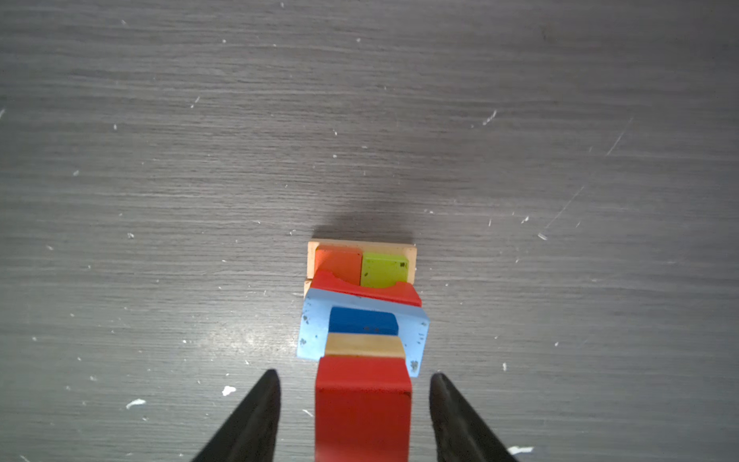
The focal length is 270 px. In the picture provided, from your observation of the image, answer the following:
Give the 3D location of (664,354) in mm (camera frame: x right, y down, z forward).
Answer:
(223, 87, 210)

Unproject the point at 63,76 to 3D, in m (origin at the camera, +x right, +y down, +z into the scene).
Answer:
(-0.209, -0.099, 0.174)

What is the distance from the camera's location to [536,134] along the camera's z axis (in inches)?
7.33

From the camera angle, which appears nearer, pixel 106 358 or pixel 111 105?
pixel 111 105

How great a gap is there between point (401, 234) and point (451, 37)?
4.94 inches

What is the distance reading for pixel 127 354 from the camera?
0.672 ft

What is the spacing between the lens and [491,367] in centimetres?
21.0

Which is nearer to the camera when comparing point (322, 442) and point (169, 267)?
point (322, 442)

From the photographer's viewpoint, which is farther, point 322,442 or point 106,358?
point 106,358

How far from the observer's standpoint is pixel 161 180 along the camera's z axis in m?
0.186

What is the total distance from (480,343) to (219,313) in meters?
0.201

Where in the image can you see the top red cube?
[362, 409]

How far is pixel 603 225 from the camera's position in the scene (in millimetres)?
196

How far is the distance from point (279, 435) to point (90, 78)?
0.284 metres

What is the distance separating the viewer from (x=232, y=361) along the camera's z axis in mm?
207

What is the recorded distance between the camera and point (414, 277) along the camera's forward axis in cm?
18.4

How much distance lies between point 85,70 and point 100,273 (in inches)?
5.30

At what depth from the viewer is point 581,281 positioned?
0.660 ft
